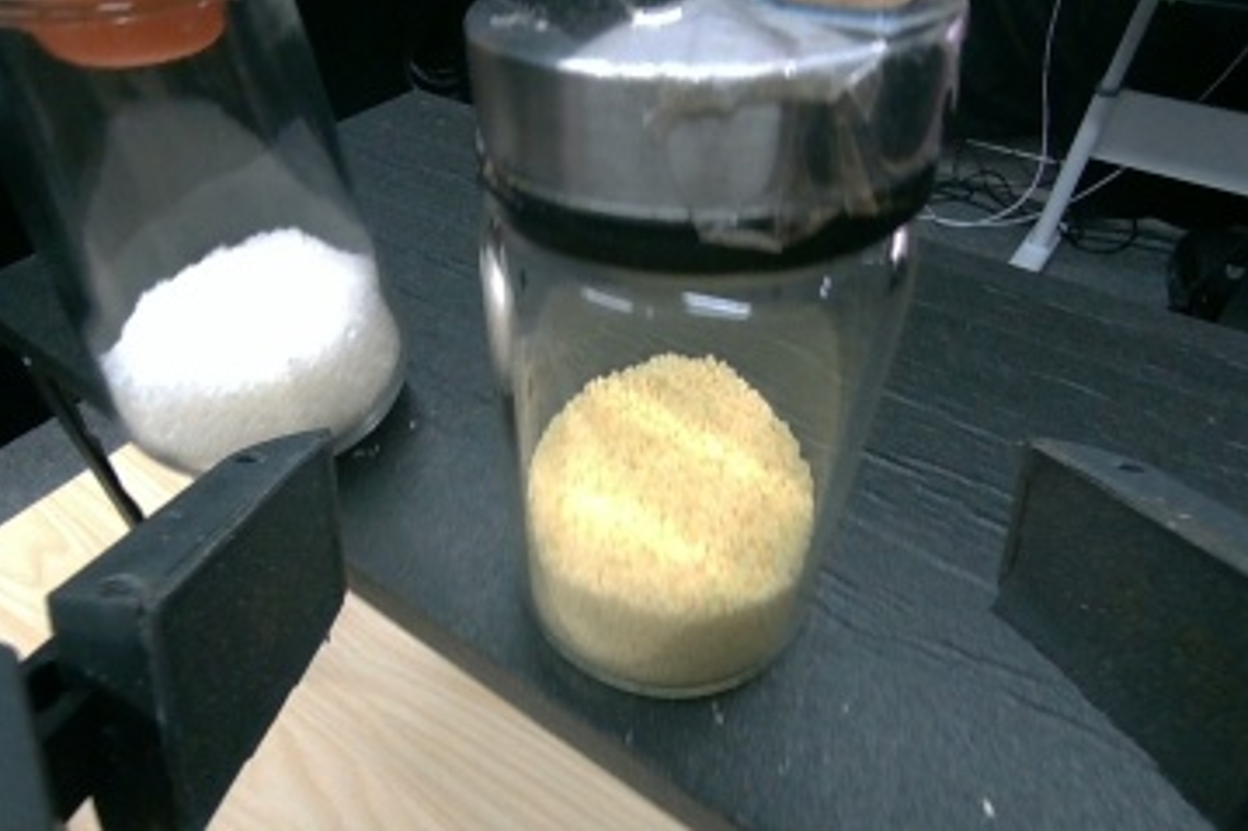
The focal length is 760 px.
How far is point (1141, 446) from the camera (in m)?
0.182
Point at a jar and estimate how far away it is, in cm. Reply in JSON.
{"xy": [144, 95], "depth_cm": 11.7}
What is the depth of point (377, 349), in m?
0.170
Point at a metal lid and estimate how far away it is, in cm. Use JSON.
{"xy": [731, 116], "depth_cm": 6.6}
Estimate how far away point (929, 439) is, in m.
0.183
